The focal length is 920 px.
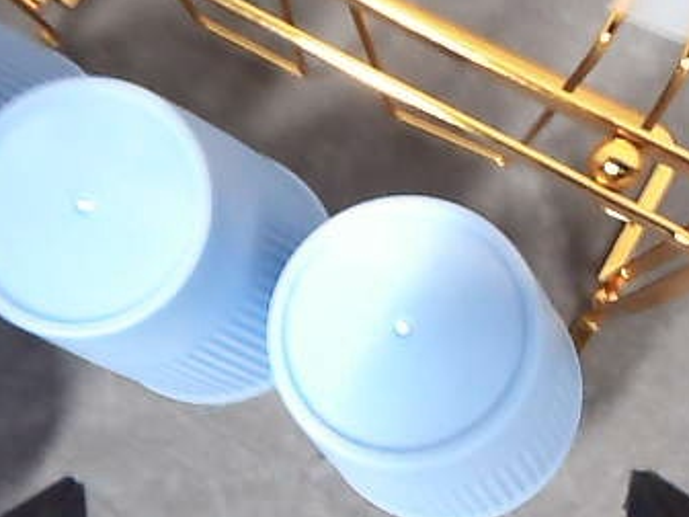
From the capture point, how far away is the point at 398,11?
0.166m

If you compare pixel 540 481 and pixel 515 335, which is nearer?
pixel 515 335

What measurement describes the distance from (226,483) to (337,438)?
0.524ft

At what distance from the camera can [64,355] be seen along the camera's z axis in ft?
1.134

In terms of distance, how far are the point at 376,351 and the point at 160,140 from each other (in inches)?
2.49

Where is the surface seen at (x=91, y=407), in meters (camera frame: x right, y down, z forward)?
(-0.094, 0.055, 0.342)

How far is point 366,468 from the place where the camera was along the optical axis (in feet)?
0.617

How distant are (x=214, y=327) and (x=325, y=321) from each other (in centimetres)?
3.8

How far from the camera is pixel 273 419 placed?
333 millimetres

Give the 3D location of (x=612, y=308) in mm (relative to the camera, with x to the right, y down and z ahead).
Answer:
(92, 17, 316)

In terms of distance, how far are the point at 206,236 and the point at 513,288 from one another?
0.209ft

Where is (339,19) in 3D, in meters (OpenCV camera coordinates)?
(-0.002, -0.088, 0.344)

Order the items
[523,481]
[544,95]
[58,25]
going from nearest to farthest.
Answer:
[544,95], [523,481], [58,25]

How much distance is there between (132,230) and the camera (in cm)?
19.3

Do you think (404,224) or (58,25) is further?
(58,25)

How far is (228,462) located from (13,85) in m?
0.157

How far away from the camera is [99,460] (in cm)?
34.0

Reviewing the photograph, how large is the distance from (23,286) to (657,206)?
0.715 ft

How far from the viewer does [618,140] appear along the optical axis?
158mm

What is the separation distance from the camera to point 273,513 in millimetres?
329

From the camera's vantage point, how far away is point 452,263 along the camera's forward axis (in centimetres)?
18.8

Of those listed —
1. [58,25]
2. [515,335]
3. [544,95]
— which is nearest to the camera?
[544,95]

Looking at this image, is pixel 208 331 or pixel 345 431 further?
pixel 208 331
